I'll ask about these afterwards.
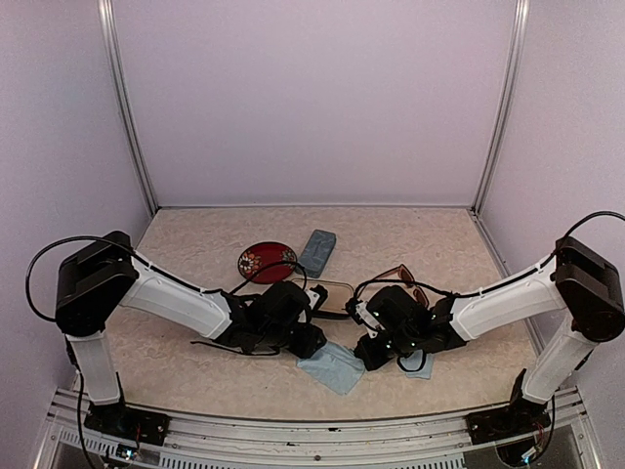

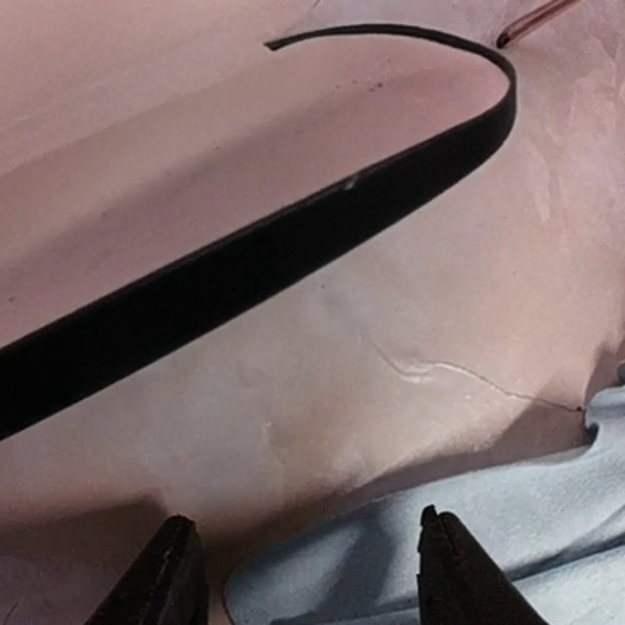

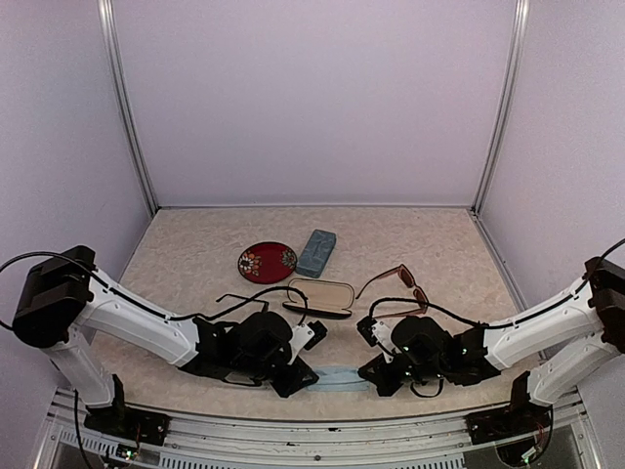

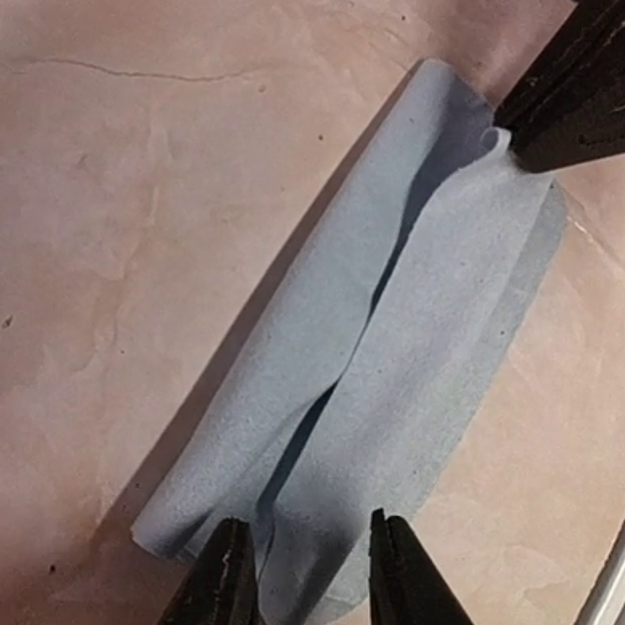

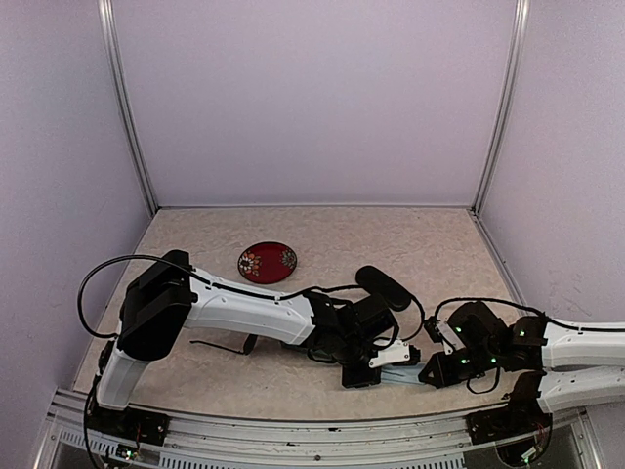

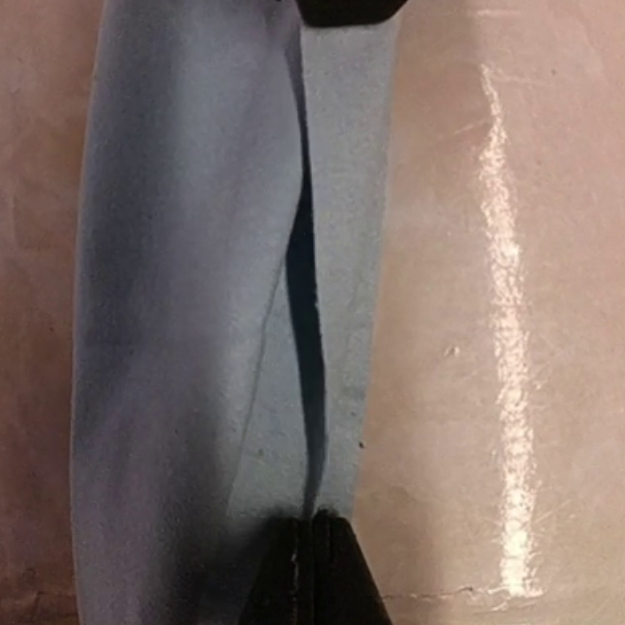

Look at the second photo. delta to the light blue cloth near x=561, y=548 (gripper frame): Right 56 mm / down 18 mm / forward 5 mm
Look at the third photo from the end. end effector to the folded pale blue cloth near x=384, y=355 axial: 38 mm
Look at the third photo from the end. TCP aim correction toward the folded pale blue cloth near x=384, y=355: Right 16 mm / up 15 mm
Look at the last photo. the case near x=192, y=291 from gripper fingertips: 50 mm
